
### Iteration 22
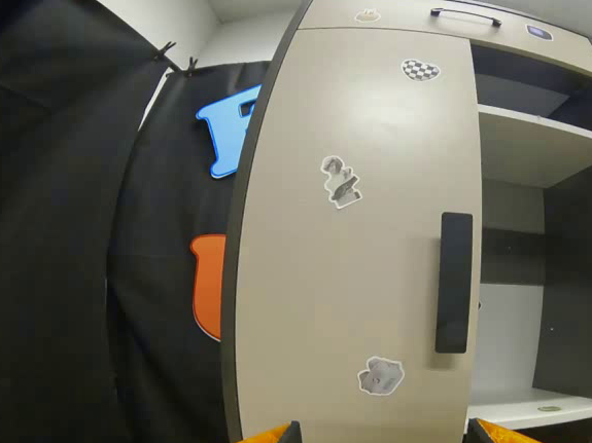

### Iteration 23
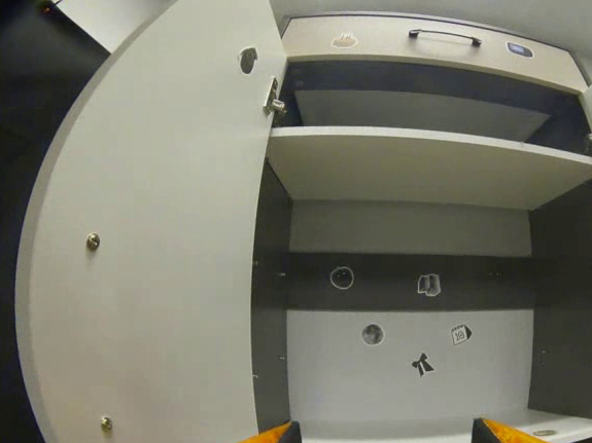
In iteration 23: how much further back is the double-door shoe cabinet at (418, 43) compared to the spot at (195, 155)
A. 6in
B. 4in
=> A
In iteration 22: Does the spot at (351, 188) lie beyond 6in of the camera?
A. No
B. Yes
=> B
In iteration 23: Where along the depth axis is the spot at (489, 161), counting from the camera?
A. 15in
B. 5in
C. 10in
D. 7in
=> A
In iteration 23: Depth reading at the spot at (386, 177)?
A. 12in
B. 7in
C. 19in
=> C
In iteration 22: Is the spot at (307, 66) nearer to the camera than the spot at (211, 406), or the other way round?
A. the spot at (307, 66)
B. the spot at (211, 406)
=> A
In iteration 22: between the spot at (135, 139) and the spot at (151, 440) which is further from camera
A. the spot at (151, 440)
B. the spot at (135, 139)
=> B
